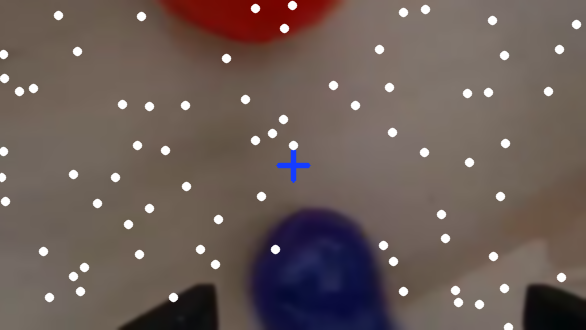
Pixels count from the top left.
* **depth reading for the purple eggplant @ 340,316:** 127 mm
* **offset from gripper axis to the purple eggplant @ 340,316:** left 7 mm, then down 9 mm
